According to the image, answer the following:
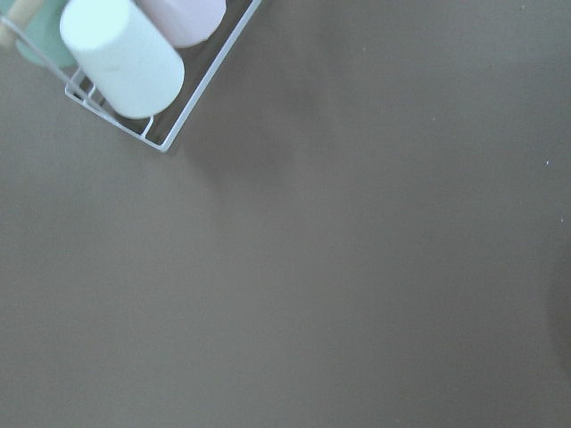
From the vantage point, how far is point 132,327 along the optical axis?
16.87 inches

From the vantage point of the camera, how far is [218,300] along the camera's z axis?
1.404 feet

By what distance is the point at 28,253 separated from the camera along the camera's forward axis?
44.7 centimetres

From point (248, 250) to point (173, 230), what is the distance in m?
0.083

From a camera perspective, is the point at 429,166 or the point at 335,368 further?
the point at 429,166

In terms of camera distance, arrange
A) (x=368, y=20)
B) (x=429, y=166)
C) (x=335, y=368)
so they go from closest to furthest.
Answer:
1. (x=335, y=368)
2. (x=429, y=166)
3. (x=368, y=20)

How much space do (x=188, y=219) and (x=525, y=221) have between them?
13.75 inches

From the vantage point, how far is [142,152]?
458 millimetres

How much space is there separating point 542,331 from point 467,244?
0.358ft

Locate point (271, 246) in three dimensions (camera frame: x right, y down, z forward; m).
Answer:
(-0.015, 0.031, 0.433)

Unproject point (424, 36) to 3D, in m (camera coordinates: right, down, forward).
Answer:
(0.153, -0.200, 0.460)

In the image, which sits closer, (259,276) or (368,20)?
(259,276)

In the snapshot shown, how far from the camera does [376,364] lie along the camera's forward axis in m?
0.409

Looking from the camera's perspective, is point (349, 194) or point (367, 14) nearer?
point (349, 194)

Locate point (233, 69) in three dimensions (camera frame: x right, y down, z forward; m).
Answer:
(-0.059, -0.166, 0.467)

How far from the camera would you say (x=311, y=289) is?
424mm

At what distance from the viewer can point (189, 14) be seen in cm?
35.6

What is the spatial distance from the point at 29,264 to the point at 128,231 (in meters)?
0.112

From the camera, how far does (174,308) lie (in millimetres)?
429

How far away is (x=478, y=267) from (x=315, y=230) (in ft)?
0.552

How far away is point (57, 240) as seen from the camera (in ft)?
1.469

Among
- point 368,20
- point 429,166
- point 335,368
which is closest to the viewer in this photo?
point 335,368

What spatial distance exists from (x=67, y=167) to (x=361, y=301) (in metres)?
0.351
